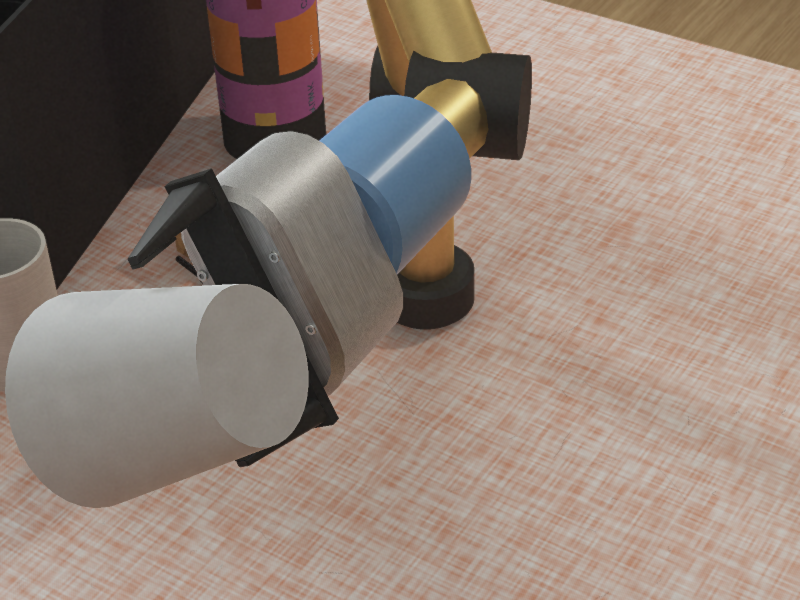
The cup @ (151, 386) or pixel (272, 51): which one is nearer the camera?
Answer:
The cup @ (151, 386).
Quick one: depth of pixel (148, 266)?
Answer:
~1.20 m.
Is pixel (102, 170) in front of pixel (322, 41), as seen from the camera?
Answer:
Yes.
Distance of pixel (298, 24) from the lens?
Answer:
~1.23 m.
